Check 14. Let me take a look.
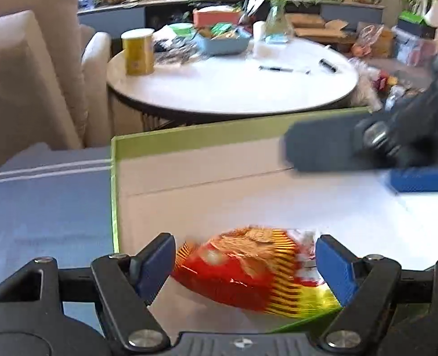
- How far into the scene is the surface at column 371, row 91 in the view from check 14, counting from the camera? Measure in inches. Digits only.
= 35.2
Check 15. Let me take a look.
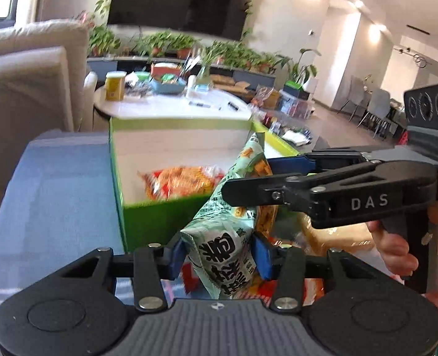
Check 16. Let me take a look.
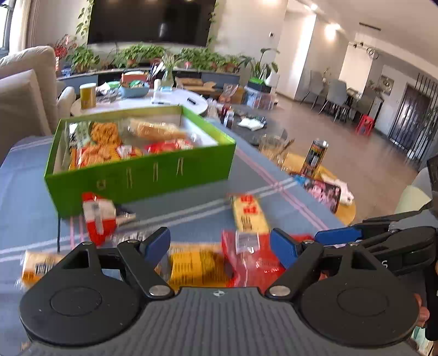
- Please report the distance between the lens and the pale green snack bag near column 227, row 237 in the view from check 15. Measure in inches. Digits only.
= 5.2
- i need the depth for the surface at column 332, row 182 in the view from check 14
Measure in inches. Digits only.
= 13.6
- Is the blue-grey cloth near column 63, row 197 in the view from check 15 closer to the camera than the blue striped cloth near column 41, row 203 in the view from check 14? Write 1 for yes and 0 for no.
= 1
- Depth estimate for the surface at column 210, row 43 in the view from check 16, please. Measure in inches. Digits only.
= 95.3
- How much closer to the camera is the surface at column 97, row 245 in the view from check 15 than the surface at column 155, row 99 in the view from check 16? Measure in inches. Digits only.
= 30.8
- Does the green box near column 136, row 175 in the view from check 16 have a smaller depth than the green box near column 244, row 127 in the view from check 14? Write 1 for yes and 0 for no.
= 1
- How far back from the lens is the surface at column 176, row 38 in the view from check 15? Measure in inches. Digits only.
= 83.6
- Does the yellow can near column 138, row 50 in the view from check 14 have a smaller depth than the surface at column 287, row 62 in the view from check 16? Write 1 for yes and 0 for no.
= 1
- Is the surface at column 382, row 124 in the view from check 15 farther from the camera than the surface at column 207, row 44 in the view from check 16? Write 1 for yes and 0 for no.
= 1
